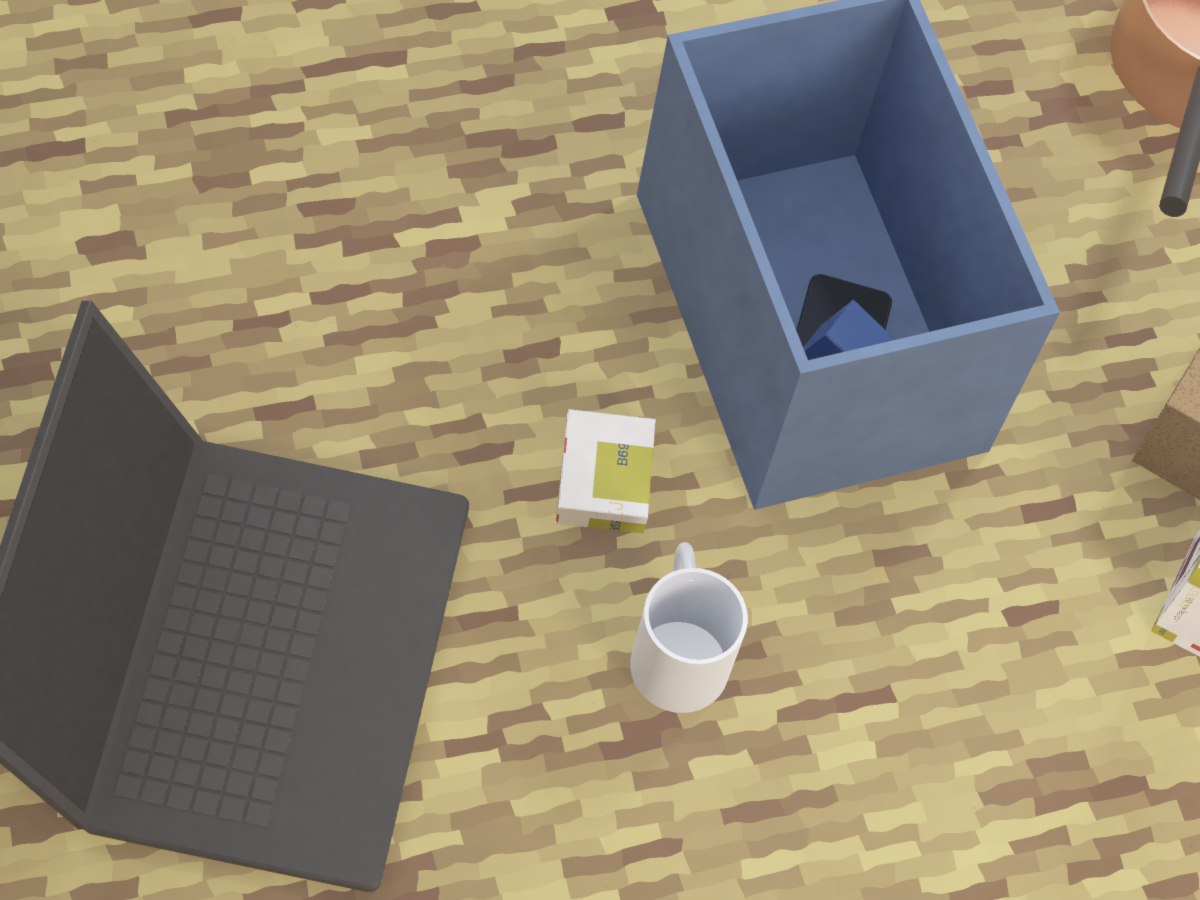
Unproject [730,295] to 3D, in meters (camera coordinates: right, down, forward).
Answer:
(0.098, -0.116, 1.873)

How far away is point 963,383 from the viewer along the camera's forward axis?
1.853 m

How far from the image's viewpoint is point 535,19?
214.1cm

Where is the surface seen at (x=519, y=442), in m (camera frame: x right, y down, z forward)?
(-0.063, -0.006, 1.953)

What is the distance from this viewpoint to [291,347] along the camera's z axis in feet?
6.472

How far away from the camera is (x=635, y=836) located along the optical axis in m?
1.814

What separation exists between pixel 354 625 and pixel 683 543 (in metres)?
0.252

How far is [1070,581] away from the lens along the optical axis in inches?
76.47

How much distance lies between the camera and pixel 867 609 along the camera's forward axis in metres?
1.915

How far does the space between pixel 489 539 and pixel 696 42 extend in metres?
0.408

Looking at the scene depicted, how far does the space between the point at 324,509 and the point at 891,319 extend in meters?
0.491

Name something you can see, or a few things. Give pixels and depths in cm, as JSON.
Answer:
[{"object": "laptop", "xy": [213, 631], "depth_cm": 184.4}]

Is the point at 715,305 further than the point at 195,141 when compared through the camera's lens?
No

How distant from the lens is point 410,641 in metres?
1.855

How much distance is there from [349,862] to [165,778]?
146 mm

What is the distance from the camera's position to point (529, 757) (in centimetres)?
183.4

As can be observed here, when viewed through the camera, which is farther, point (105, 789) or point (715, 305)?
point (715, 305)

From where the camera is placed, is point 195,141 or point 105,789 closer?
point 105,789
